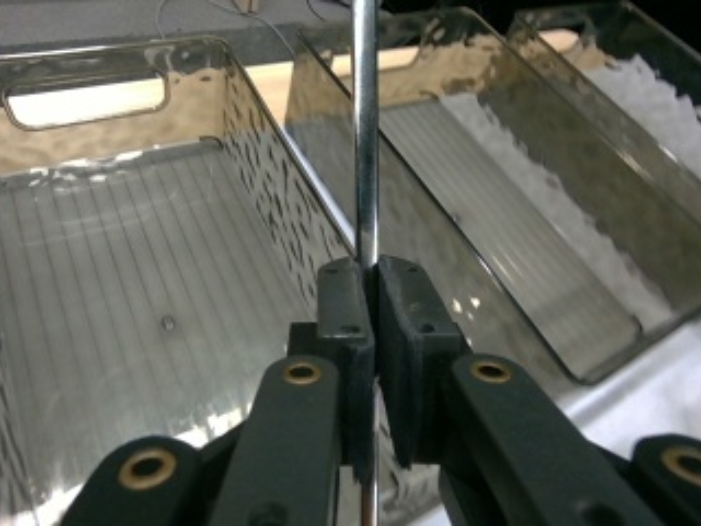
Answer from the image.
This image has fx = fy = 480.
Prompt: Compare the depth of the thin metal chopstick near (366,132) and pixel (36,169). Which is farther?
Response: pixel (36,169)

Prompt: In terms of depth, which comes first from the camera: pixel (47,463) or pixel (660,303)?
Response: pixel (47,463)

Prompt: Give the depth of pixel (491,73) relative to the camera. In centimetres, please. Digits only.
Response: 36.7

